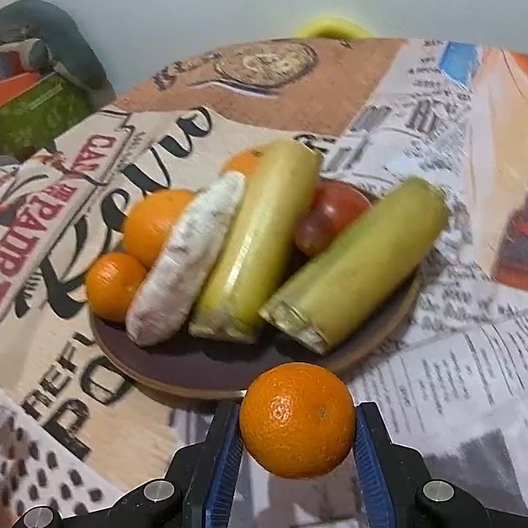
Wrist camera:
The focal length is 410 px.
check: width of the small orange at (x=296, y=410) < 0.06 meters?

yes

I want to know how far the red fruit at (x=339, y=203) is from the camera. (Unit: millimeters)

211 millimeters

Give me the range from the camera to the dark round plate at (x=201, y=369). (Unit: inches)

7.5 inches

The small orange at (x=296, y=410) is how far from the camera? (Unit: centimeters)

10.4 centimeters

